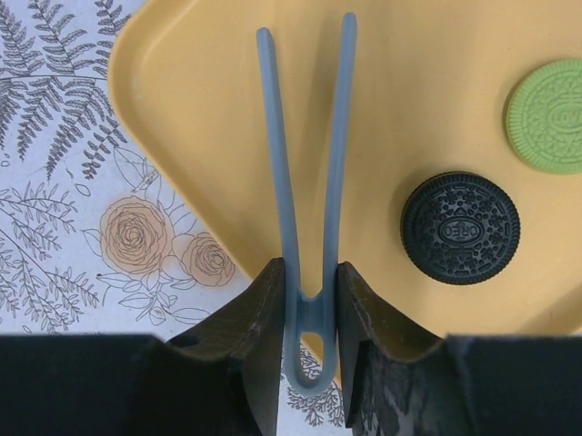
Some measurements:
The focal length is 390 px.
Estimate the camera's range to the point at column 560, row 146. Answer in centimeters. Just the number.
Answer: 14.6
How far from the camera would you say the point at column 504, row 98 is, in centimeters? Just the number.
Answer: 15.6
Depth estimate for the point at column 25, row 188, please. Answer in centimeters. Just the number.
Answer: 21.0
